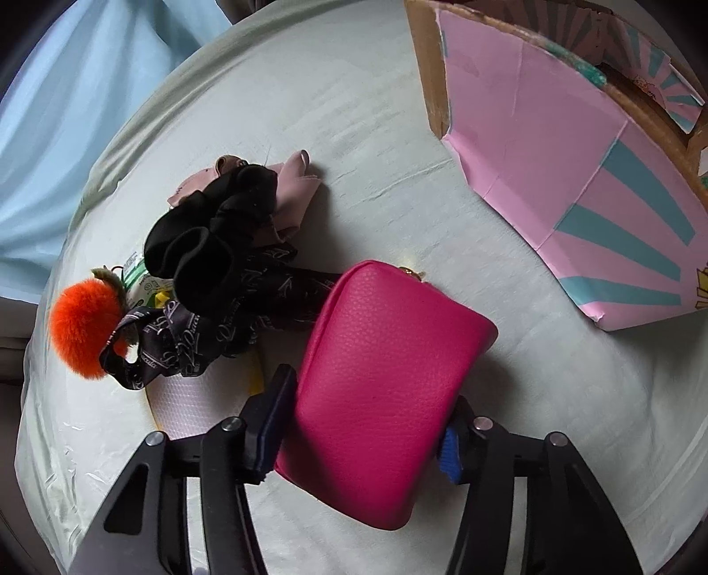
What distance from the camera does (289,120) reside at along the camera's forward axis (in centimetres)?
17.0

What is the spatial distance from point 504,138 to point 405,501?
5.42 inches

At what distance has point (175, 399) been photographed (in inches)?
5.43

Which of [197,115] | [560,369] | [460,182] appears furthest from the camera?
[197,115]

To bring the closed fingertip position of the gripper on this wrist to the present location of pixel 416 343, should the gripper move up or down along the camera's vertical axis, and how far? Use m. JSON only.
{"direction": "up", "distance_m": 0.024}

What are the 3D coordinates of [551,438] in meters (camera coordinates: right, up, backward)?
(0.062, -0.043, -0.061)

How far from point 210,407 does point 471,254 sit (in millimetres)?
157

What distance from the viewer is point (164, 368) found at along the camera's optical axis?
9.8cm

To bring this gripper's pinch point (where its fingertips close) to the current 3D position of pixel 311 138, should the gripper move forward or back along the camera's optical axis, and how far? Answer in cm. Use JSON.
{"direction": "forward", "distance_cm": 2.9}

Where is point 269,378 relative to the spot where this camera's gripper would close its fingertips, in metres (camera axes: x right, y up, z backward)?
(-0.044, -0.002, -0.001)

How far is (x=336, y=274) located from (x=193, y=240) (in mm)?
68

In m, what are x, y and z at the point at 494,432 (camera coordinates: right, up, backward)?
(0.043, -0.040, -0.069)

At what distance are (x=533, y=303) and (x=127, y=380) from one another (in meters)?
0.193

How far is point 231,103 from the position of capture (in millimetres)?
206

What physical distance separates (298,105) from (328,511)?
0.891ft

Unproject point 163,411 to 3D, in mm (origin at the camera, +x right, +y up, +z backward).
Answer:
(-128, -73, -138)

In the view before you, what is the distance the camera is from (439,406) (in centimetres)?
7.8

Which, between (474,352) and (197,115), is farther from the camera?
(197,115)

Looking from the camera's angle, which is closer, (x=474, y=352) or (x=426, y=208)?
(x=474, y=352)

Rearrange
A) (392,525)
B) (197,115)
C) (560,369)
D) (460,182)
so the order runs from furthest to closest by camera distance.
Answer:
(197,115) → (460,182) → (560,369) → (392,525)

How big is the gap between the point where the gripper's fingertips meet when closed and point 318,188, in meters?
0.106

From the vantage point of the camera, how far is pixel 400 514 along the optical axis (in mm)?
73

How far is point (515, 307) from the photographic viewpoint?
106 mm

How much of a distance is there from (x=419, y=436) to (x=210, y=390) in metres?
0.113

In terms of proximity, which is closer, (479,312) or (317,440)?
(317,440)

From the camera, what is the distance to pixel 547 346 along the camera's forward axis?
98 millimetres

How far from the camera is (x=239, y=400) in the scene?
0.125 m
